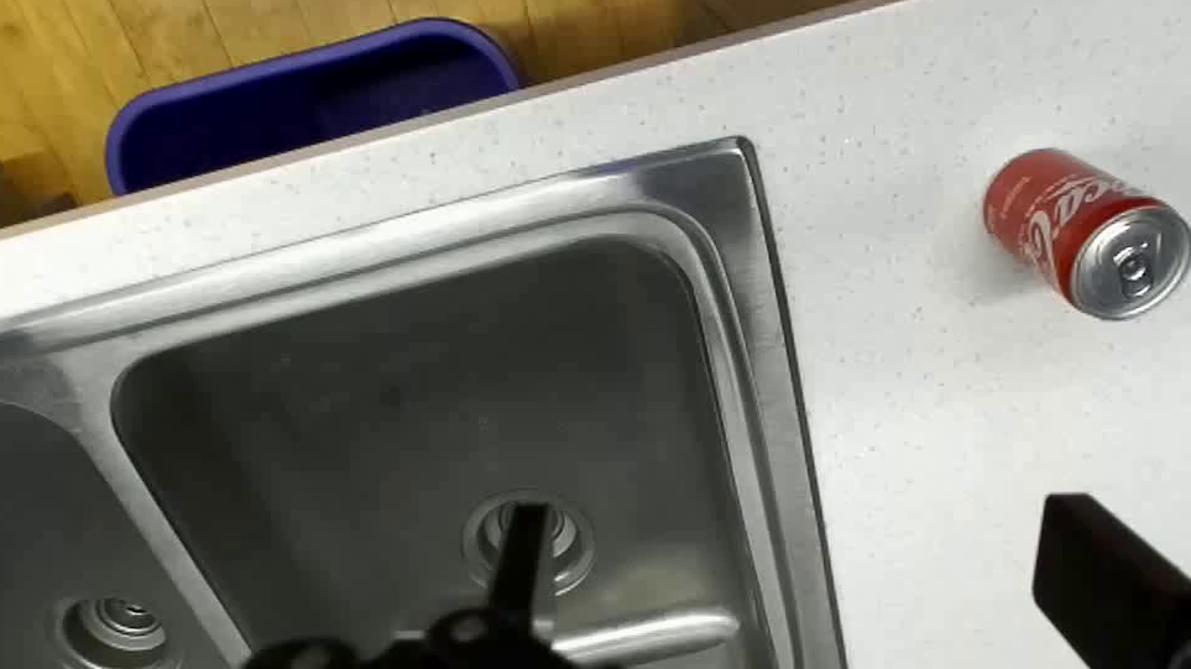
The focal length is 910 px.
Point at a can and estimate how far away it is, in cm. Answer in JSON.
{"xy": [1103, 239], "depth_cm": 40.6}
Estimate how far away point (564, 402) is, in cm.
68.5
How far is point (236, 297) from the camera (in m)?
0.498
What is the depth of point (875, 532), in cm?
61.9
